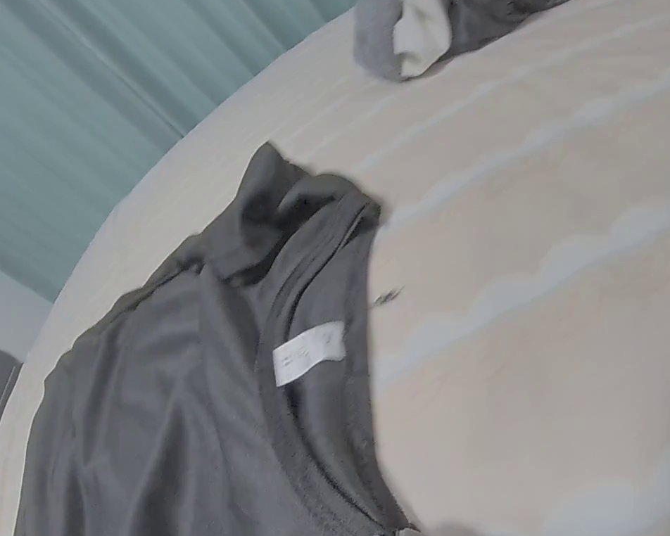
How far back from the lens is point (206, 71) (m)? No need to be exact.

1.5 m

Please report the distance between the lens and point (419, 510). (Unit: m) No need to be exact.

0.1 m

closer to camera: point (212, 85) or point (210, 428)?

point (210, 428)

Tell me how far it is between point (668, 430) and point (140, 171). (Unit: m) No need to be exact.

2.1 m

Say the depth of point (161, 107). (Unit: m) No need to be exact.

1.6 m

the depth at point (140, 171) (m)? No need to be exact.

1.8 m

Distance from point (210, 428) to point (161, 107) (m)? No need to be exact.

1.8 m

